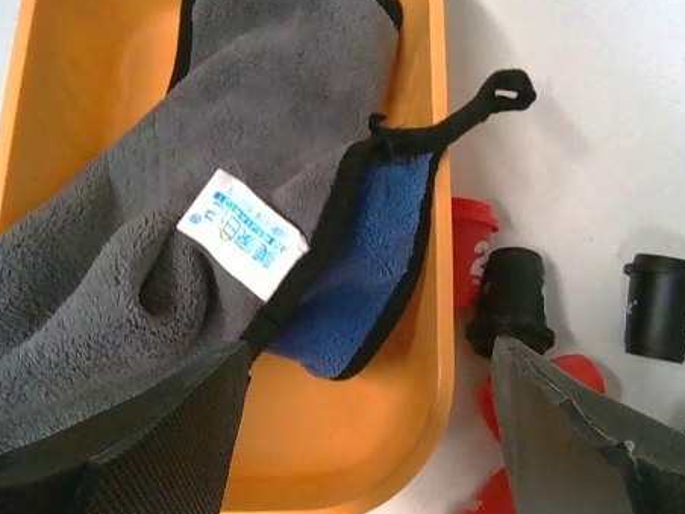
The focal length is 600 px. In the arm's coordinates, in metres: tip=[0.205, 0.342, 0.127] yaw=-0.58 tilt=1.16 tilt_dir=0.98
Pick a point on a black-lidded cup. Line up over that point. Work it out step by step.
Black-lidded cup: pixel (666, 285)
Going straight down, the gripper lands at: (356, 401)
Gap right in the image ≈ 0.128 m
Gap up in the image ≈ 0.043 m
Image right, in the arm's axes = (cos(yaw), sin(yaw)) = (cos(-0.58), sin(-0.58)) = (0.836, -0.548)
Image up, in the arm's axes = (-sin(yaw), cos(yaw)) = (0.548, 0.836)
Move = gap right × image right + gap up × image up = 0.128 × (0.836, -0.548) + 0.043 × (0.548, 0.836) = (0.131, -0.034) m
New position = tip + move = (0.205, 0.342) + (0.131, -0.034) = (0.336, 0.308) m
Length of the move = √(0.131² + (-0.034)²) = 0.135 m
Already lined up (within 0.02 m)? 0.135 ≥ 0.02, so no
